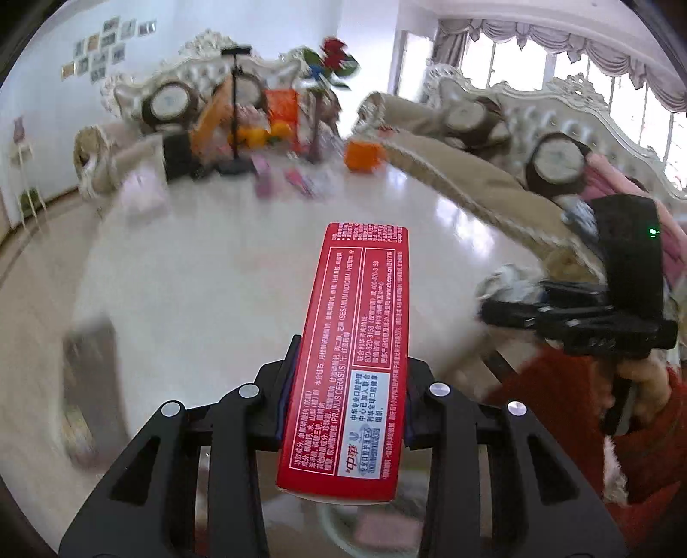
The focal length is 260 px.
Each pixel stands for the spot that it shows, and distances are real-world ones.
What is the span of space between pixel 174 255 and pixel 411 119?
5.290ft

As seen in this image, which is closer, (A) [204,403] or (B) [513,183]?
(A) [204,403]

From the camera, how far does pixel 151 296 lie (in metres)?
0.25

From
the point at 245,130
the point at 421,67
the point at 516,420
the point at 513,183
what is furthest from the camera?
the point at 421,67

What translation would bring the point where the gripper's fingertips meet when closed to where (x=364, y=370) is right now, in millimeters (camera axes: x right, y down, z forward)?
(7, -6, -50)

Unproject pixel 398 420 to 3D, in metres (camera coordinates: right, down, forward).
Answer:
(0.017, 0.043, 0.071)

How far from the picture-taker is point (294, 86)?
1630mm

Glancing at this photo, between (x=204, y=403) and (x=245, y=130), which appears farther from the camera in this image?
(x=245, y=130)

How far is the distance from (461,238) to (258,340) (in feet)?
1.18

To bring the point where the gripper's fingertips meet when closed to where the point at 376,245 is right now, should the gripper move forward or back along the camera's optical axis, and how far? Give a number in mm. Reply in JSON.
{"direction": "back", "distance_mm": 22}

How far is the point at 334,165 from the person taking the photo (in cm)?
65.6

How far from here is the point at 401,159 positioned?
45.91 inches

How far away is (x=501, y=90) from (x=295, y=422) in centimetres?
203.7

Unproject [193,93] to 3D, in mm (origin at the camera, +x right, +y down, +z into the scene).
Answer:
(-1016, -1257, 1246)

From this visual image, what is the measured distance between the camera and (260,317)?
9.75 inches

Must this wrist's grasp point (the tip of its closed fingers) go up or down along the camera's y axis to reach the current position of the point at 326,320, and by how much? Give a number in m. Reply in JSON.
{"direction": "up", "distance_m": 0.020}

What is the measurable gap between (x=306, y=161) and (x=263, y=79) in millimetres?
1590

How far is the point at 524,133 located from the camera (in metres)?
1.11

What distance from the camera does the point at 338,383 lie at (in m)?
0.08

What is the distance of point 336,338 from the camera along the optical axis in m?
0.09

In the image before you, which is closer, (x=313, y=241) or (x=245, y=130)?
(x=313, y=241)

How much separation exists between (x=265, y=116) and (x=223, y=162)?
0.39 m

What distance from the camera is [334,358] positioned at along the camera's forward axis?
83mm

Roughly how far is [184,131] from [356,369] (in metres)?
0.70

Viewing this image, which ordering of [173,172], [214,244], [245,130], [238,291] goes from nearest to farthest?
[238,291]
[214,244]
[173,172]
[245,130]

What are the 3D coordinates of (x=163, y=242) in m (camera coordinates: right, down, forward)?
(-0.270, -0.054, 0.327)

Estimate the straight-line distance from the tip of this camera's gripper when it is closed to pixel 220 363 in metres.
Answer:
0.13
